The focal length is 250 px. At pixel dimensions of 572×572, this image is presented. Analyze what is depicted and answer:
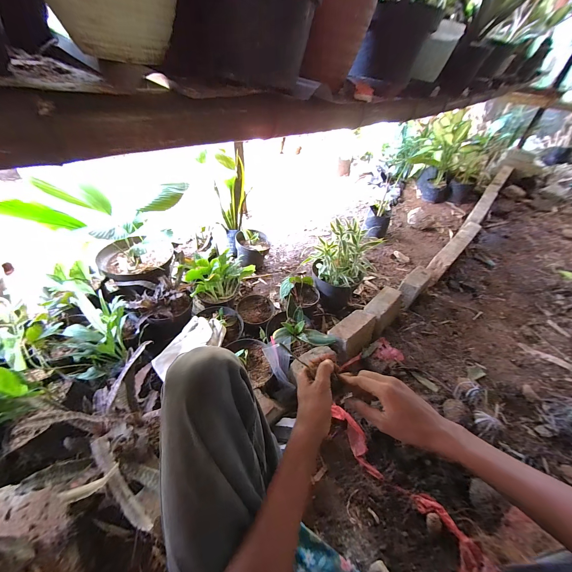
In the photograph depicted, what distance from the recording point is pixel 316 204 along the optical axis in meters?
1.913

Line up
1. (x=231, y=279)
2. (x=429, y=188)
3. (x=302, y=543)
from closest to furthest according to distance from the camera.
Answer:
(x=302, y=543) → (x=231, y=279) → (x=429, y=188)

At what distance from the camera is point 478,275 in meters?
1.377

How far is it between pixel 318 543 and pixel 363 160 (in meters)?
2.554

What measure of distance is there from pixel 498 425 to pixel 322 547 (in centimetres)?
61.5

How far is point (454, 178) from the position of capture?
2017 millimetres

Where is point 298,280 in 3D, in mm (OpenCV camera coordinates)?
(53, -24, 1031)

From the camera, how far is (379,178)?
210.2cm

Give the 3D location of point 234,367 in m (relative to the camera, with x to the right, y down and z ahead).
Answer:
(-0.072, 0.115, 0.350)

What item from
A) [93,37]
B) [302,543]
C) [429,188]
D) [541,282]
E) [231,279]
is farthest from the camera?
[429,188]

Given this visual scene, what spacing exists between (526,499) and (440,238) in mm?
1715

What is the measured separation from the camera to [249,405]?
0.360m

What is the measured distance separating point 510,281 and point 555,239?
0.762 meters

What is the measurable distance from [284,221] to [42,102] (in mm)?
1559

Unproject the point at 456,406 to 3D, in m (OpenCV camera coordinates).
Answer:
(0.524, 0.370, 0.764)

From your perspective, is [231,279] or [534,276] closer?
[231,279]

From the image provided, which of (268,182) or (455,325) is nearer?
(455,325)

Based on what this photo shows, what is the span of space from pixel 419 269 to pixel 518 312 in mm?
548

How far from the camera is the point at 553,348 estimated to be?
3.444 feet

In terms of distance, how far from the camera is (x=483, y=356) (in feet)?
3.306

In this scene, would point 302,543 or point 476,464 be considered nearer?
point 476,464

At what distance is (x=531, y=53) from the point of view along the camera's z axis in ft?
4.122

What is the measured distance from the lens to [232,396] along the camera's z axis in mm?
342
